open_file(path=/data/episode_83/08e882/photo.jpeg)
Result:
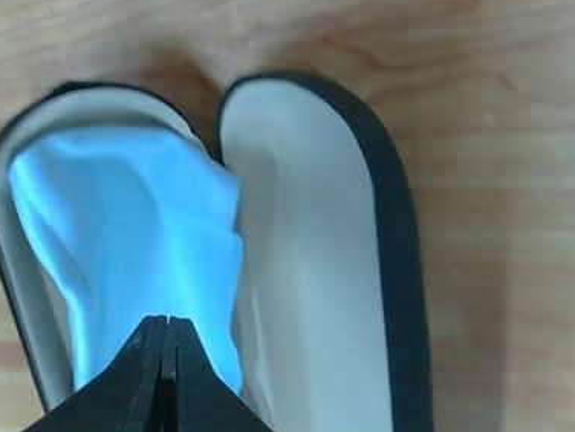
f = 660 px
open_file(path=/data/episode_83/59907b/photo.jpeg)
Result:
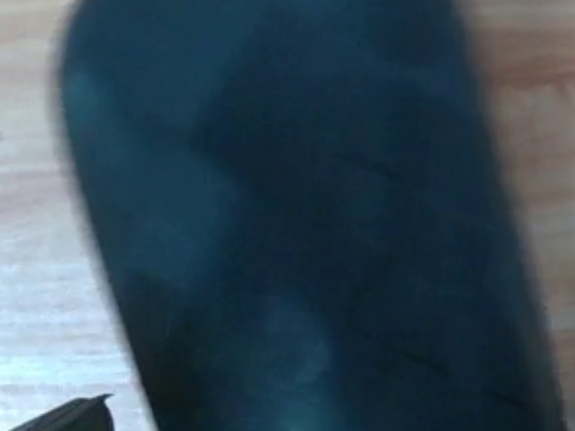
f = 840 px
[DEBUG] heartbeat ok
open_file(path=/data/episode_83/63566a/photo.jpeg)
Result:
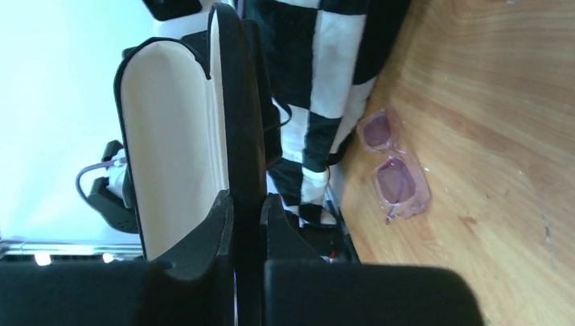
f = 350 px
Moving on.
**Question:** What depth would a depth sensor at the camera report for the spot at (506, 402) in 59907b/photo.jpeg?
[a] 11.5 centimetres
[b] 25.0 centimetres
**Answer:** [a] 11.5 centimetres

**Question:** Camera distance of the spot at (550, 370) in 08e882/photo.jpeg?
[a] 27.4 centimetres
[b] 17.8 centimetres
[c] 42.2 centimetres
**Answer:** [b] 17.8 centimetres

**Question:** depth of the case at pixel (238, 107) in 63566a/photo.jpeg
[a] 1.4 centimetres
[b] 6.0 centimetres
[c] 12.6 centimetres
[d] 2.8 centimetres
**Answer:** [c] 12.6 centimetres

